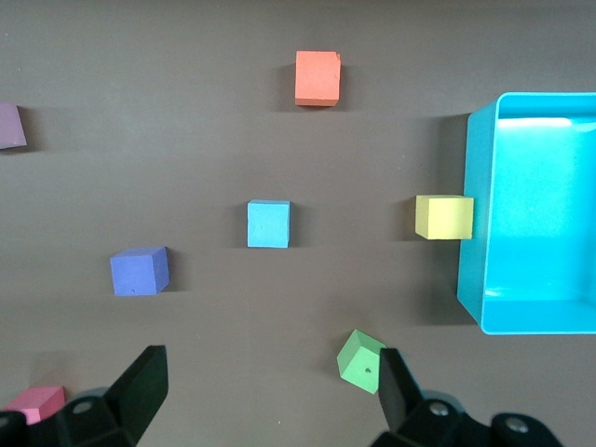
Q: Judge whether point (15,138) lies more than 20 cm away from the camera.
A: yes
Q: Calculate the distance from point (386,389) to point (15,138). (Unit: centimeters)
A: around 63.1 cm
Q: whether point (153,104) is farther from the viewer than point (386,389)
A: yes
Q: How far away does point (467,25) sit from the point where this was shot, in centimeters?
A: around 52.6 cm
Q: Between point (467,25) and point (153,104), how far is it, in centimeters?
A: around 48.2 cm
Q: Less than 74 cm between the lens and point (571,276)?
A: yes
